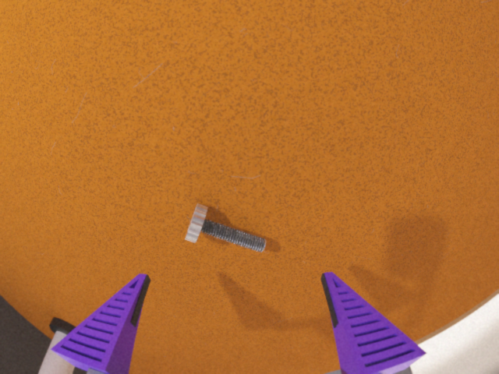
The bolt: lateral and vertical shift needed to align the TCP, in cm? Answer: 0.8cm left and 0.5cm up
What's the planar correction from the current tool axis to point 297,105, in cm? Answer: 3.5cm right and 7.8cm up
Looking at the gripper, is point 392,54 off to its left or its right? Answer: right
Is the gripper going to be short of the bolt even after moving 5cm in the direction it points? Answer: no
